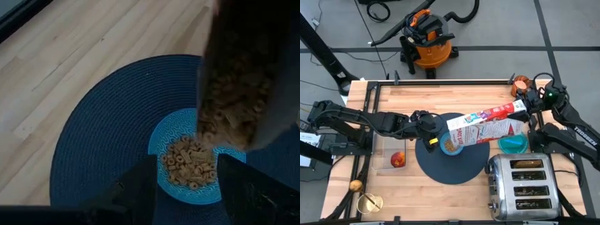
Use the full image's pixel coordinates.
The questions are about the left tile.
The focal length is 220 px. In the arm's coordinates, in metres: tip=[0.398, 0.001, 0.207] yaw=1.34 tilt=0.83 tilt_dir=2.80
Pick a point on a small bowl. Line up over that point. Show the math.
Small bowl: pixel (191, 165)
Where the gripper would land: (158, 213)
Gap right in the picture ≈ 0.035 m
Gap up in the picture ≈ 0.049 m
Picture right, in the arm's axes = (cos(yaw), sin(yaw)) = (cos(1.34), sin(1.34)) = (0.229, 0.973)
Picture up, in the arm's axes = (-sin(yaw), cos(yaw)) = (-0.973, 0.229)
Move = gap right × picture right + gap up × picture up = 0.035 × (0.229, 0.973) + 0.049 × (-0.973, 0.229) = (-0.040, 0.045) m
New position = tip + move = (0.398, 0.001) + (-0.040, 0.045) = (0.358, 0.046) m
Distance to move = √((-0.040)² + 0.045²) = 0.060 m
Lined up before moving (within 0.02 m)? 0.060 ≥ 0.02, so no
